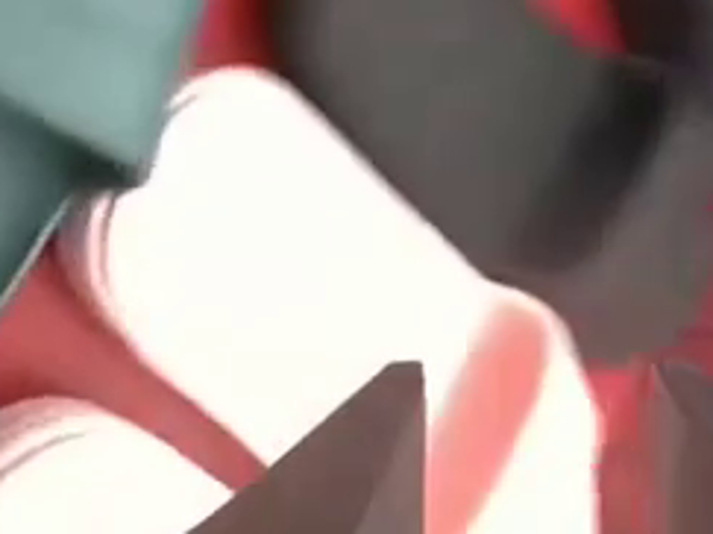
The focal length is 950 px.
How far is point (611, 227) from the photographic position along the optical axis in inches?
11.71

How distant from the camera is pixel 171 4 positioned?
0.184 m

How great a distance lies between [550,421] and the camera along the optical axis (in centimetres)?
29.3

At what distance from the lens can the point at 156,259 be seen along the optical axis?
0.771ft

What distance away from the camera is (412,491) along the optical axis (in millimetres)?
91

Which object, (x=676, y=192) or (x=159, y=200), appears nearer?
(x=159, y=200)

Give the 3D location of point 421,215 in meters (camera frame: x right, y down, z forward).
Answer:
(0.020, -0.016, 0.286)

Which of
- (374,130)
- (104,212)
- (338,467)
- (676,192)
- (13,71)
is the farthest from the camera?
(676,192)

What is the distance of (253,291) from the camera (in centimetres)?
25.3

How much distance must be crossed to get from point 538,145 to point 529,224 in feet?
0.086

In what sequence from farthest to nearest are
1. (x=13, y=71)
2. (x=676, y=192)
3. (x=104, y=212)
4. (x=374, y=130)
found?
1. (x=676, y=192)
2. (x=374, y=130)
3. (x=104, y=212)
4. (x=13, y=71)

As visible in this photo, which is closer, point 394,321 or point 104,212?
point 104,212

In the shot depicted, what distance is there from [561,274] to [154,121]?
0.507 ft

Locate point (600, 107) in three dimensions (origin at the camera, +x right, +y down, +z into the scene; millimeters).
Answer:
(82, -54, 312)

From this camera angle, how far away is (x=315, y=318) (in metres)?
0.265

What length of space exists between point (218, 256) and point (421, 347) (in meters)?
0.073

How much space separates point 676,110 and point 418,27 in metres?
0.094

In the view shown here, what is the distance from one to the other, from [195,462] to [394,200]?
9.3cm

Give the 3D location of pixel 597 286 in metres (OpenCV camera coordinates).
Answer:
(0.080, 0.006, 0.311)

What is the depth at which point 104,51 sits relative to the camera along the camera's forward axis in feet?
0.575

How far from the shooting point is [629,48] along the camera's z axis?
14.20 inches

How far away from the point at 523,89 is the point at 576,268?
60 mm

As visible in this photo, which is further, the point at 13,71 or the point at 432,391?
the point at 432,391
